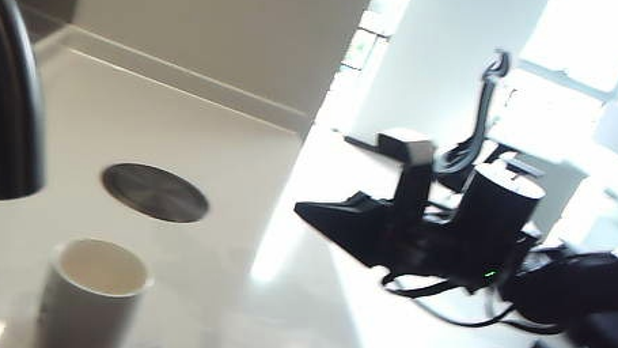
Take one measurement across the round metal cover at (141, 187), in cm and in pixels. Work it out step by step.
True span: about 16.5 cm
Opposite edges: (100, 174), (208, 210)
Apparent span = sqrt((208 - 100)^2 + (210 - 174)^2) = 114 px
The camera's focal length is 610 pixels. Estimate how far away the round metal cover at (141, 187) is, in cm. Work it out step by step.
Distance from the camera = focal length * true span / apparent span = 610 * 16.5 / 114 = 88.3 cm
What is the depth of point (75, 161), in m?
0.893
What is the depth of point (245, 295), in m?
0.732
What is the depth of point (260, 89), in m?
1.399
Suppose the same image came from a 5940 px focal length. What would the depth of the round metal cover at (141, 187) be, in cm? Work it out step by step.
Distance from the camera = focal length * true span / apparent span = 5940 * 16.5 / 114 = 859.7 cm
